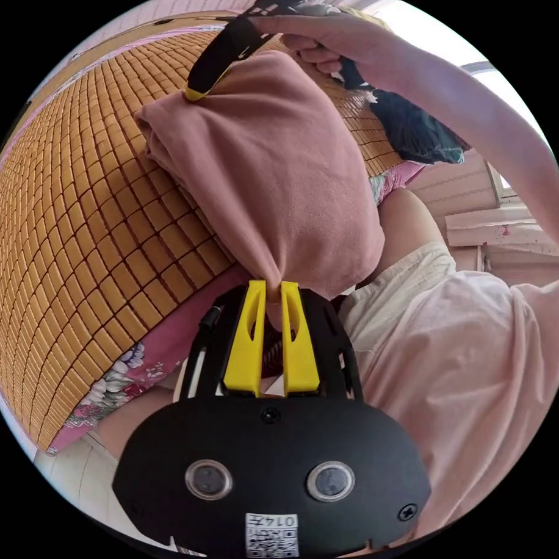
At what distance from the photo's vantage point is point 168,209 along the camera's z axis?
0.178 meters

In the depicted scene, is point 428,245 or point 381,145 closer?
point 428,245

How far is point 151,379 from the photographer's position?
0.189 m

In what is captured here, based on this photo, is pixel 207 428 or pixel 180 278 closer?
pixel 207 428

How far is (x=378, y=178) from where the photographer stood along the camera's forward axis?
0.354 meters

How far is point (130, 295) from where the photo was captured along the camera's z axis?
0.158 metres

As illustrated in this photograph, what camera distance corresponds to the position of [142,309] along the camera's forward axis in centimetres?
16.4

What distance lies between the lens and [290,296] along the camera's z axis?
0.108 m

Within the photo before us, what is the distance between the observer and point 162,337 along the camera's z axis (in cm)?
17.8

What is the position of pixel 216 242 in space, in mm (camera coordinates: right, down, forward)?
(-77, -45, 200)

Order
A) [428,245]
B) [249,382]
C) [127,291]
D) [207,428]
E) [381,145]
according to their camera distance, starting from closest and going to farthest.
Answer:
[207,428]
[249,382]
[127,291]
[428,245]
[381,145]

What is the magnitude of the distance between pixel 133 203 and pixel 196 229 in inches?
3.78

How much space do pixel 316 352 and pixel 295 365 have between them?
1.2cm

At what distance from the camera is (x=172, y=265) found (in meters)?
0.178

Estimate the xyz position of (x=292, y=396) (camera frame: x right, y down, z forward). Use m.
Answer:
(0.005, 0.047, 0.060)

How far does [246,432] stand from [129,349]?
0.220 meters

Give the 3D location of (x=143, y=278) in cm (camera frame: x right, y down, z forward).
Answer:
(-15.9, -0.1, 16.4)

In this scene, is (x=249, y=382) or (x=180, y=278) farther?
(x=180, y=278)

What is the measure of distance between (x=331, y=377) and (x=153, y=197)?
255 mm

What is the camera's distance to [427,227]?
0.303 m

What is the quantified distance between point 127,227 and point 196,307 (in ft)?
0.443

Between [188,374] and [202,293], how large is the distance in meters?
0.144

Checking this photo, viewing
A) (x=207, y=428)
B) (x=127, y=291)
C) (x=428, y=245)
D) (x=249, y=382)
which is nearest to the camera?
(x=207, y=428)
